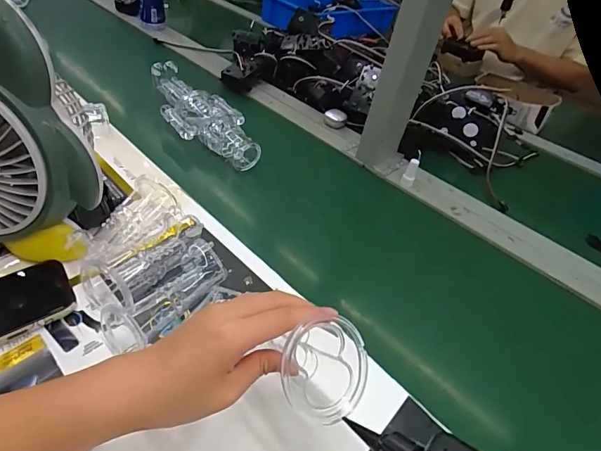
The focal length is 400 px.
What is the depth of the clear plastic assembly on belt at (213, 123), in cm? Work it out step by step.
Opposite edges: (150, 72), (261, 153)
True size ≈ 24.7 cm
Size in pixels = √((261 − 150)² + (153 − 72)²) = 137 px
Depth = focal length × true size ÷ size in pixels = 400 × 24.7 ÷ 137 = 72.1 cm
